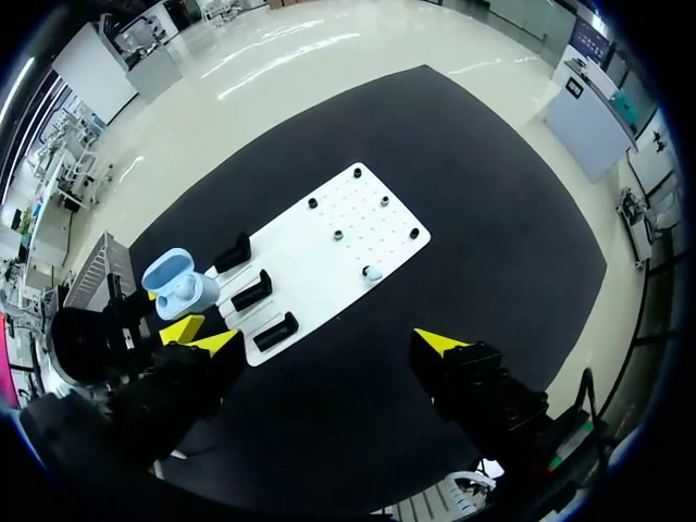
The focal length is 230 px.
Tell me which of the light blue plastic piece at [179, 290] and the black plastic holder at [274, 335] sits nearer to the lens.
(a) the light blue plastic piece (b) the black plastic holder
(a)
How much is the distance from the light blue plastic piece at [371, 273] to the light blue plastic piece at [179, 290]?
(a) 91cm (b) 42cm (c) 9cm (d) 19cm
(d)
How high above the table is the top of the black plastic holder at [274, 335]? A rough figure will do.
3cm
